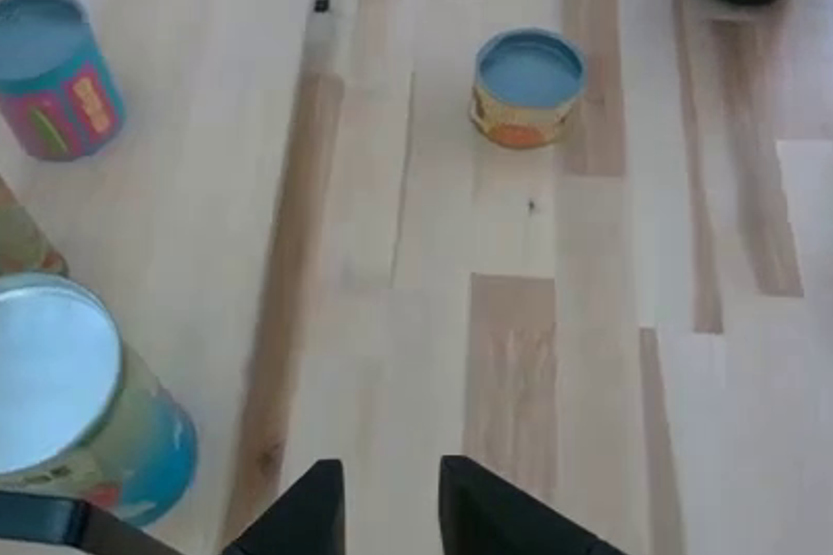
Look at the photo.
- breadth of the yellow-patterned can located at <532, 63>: 61 millimetres.
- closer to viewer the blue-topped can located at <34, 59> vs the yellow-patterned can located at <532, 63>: The blue-topped can.
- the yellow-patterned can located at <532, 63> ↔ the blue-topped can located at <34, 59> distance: 280 millimetres.
